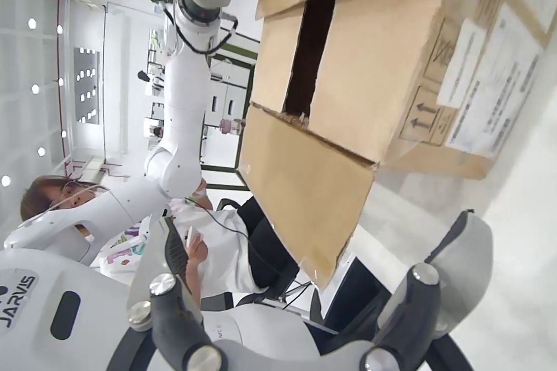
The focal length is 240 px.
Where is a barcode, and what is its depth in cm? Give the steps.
Pixel: (476, 86)
Endpoints: (452, 142), (478, 81)
Apparent size = √((478 - 452)² + (142 - 81)²) = 66 px
True size ≈ 4.7 cm
Distance from the camera = focal length × true size / apparent size = 240 × 4.7 / 66 = 17.1 cm
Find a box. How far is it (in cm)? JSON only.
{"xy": [408, 65], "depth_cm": 13.7}
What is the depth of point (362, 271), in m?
0.764
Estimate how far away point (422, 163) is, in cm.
17.8
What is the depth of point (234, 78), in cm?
174.3
